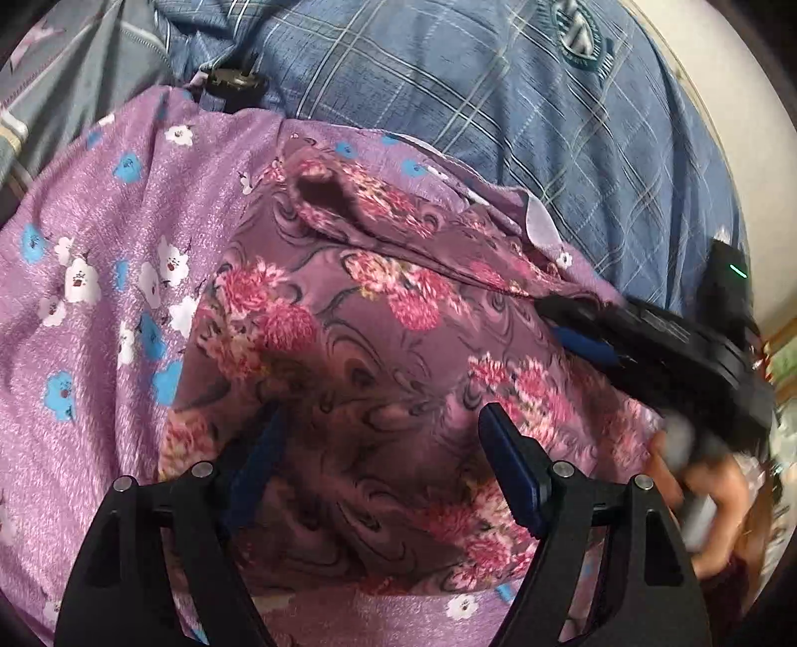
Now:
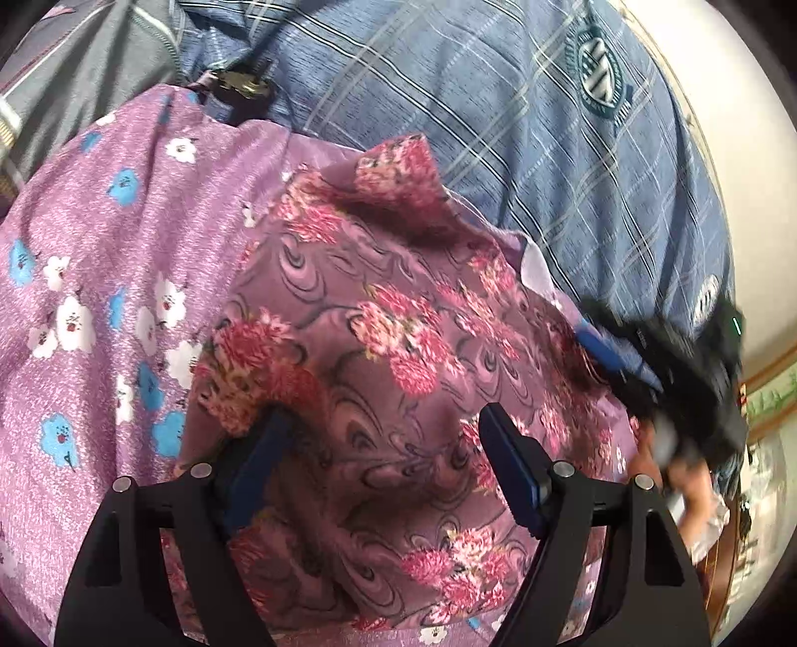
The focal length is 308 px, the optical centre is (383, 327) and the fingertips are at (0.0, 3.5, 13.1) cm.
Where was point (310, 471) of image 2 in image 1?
[310, 413]
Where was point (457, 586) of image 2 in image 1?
[483, 545]
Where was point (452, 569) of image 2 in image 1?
[476, 527]
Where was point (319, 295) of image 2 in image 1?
[312, 240]
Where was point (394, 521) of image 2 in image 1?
[403, 467]
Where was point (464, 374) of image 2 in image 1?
[470, 312]
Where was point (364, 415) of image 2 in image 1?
[364, 352]
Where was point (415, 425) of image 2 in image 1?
[420, 362]
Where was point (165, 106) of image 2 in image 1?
[161, 103]
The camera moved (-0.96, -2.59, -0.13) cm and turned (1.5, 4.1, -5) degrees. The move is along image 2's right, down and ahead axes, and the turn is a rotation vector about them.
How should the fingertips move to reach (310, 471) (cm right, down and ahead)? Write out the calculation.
Same point in image 1: (310, 413)
Lens distortion: too large to triangulate
Depth: about 11.1 cm
Right of the camera: about -2.9 cm
Down from the camera: about 5.8 cm
From the fingertips = (right, down, depth) - fingertips = (-2.9, 5.8, 11.1) - (0.0, 3.5, 13.1) = (-2.9, 2.3, -2.0) cm
Would the fingertips close on that exact spot? maybe
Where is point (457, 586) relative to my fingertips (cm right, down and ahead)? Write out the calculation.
Same point in image 1: (483, 545)
Lens distortion: too large to triangulate
Depth: about 11.5 cm
Right of the camera: about 3.9 cm
Down from the camera: about 13.6 cm
From the fingertips = (right, down, depth) - fingertips = (3.9, 13.6, 11.5) - (0.0, 3.5, 13.1) = (3.9, 10.1, -1.6) cm
Would the fingertips close on that exact spot? no
